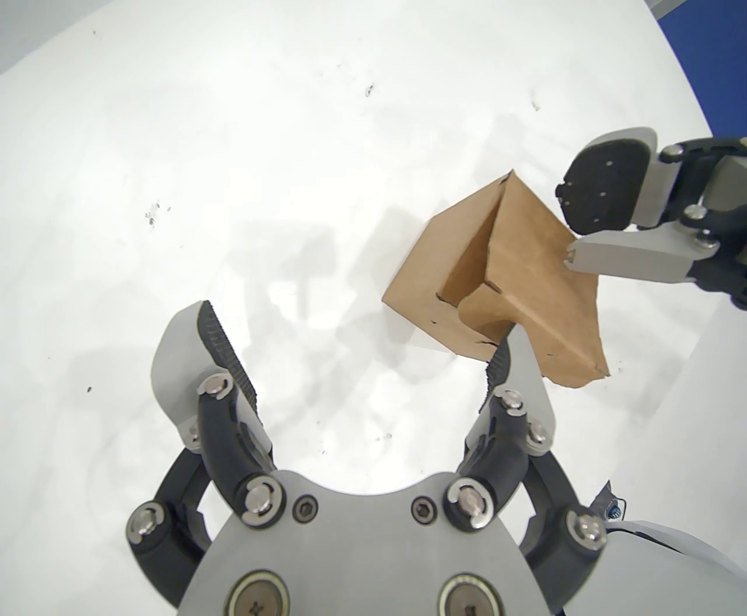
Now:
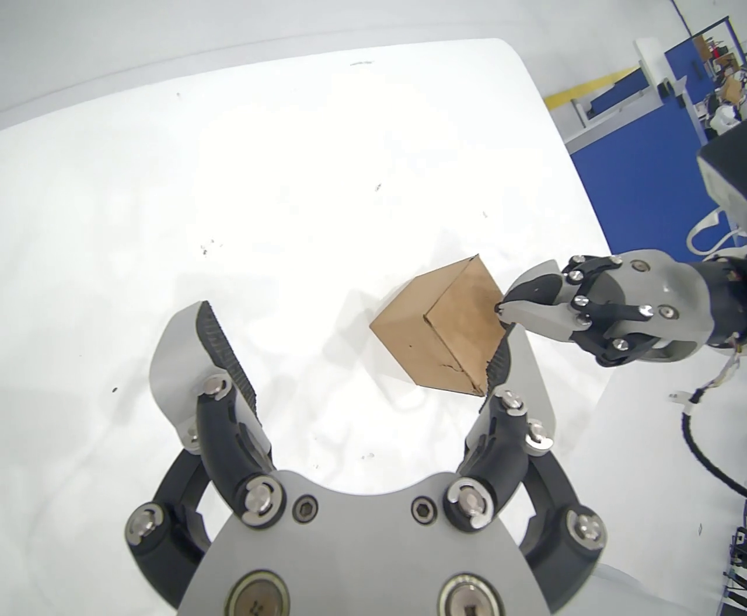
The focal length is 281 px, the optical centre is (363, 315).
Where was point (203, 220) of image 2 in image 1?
[143, 181]
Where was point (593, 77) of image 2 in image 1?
out of view
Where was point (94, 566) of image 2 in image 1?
[110, 554]
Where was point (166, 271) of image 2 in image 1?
[112, 252]
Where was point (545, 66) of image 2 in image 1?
out of view
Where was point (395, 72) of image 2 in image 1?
out of view
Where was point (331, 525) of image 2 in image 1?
on the gripper
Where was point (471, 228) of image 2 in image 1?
[516, 129]
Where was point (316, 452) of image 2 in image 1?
[320, 437]
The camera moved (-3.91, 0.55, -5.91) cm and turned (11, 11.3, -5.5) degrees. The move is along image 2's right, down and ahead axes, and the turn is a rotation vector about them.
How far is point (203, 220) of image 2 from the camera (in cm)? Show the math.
Same point in image 1: (143, 181)
Lens distortion: too large to triangulate
Depth by eye ≈ 21.0 cm
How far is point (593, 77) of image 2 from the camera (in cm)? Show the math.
Same point in image 1: out of view, so can't triangulate
Depth by eye ≈ 239.1 cm
